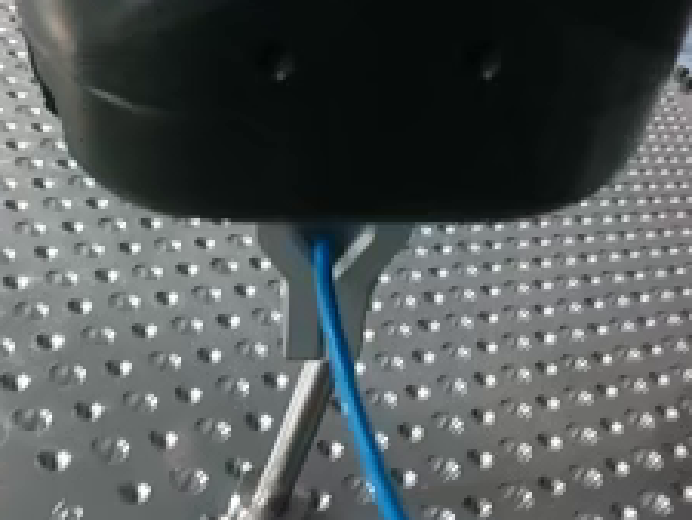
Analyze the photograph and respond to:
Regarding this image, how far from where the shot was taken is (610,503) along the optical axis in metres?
0.262

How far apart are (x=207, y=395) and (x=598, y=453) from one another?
117 mm

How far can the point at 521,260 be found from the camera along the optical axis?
1.253 ft

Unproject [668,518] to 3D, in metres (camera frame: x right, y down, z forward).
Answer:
(0.088, 0.071, 0.265)

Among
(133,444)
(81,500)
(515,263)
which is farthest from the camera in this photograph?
(515,263)

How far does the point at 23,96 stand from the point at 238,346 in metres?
0.166

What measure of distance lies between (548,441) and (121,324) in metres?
0.130

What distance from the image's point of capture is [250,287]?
0.984 feet

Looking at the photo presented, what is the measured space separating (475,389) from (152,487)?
0.115 m

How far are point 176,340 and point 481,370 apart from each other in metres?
0.099

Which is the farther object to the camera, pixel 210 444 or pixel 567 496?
pixel 567 496

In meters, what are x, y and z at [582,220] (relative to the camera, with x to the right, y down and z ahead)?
(0.107, -0.018, 0.442)

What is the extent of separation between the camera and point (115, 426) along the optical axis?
0.736 ft

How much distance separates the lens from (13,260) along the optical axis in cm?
27.1

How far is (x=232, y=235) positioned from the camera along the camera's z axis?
32.5 cm

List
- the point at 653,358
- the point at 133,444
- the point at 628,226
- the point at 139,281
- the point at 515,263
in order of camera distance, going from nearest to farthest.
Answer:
1. the point at 133,444
2. the point at 139,281
3. the point at 653,358
4. the point at 515,263
5. the point at 628,226

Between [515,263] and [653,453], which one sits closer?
[653,453]

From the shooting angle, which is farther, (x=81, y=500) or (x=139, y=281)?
(x=139, y=281)

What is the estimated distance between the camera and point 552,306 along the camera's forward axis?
1.166 ft

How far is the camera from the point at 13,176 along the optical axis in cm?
31.2

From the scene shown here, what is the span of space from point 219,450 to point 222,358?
3.8 centimetres

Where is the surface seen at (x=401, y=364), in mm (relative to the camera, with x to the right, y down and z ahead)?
(17, 32, 291)

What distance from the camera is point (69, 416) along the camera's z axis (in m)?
0.222
